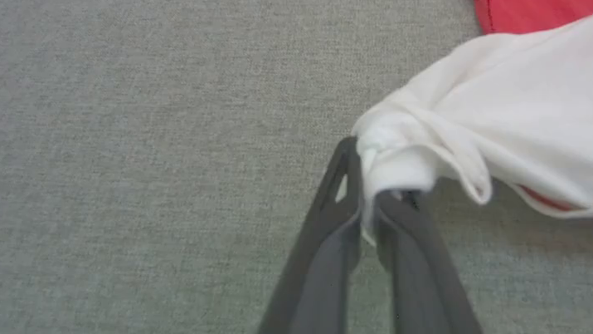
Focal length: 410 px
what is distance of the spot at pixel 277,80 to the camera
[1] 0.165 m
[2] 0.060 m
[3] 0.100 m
1
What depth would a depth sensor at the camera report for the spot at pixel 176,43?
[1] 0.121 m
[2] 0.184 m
2
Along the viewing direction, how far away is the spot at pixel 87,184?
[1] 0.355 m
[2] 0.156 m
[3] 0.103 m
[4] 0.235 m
2
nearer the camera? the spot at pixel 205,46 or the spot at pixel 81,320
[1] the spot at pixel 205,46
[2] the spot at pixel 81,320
2
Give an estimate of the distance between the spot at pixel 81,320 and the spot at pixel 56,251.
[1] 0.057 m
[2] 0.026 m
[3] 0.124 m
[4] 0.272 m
2
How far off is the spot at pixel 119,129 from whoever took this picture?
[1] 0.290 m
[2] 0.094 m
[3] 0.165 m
3
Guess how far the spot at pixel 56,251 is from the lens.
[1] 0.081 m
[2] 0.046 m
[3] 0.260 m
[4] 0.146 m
4
